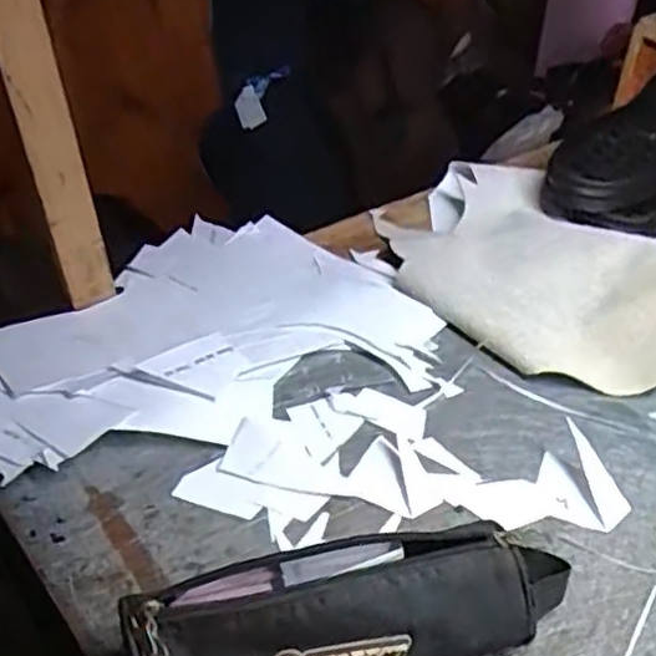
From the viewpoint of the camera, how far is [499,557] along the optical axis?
0.409 meters

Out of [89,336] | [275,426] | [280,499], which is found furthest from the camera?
[89,336]

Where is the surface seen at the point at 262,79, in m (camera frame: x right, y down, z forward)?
(-0.103, -0.390, 1.384)

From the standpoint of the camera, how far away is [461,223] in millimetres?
767

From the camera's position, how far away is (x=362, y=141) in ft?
6.156

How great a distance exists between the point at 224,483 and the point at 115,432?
83 millimetres

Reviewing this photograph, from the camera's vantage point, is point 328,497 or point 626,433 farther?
point 626,433

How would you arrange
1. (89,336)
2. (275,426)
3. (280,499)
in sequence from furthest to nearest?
(89,336), (275,426), (280,499)

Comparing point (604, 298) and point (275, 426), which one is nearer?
point (275, 426)

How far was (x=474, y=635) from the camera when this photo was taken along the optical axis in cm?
39.9

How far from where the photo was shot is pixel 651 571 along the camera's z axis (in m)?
0.475

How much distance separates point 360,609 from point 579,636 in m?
0.151

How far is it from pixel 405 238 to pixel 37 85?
1.087 feet

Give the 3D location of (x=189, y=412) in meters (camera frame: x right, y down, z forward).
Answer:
(-0.097, 0.062, 0.558)

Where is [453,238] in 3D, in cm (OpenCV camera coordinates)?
(11.9, -7.8, 75.6)

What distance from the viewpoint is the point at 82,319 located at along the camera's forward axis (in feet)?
2.146

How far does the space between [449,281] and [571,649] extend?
1.135ft

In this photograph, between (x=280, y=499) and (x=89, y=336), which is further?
(x=89, y=336)

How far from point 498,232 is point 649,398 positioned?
0.238 meters

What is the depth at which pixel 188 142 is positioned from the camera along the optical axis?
1476 millimetres

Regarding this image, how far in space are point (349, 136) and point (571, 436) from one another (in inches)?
53.80

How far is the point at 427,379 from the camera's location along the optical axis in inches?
24.27

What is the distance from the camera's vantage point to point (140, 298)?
678 millimetres
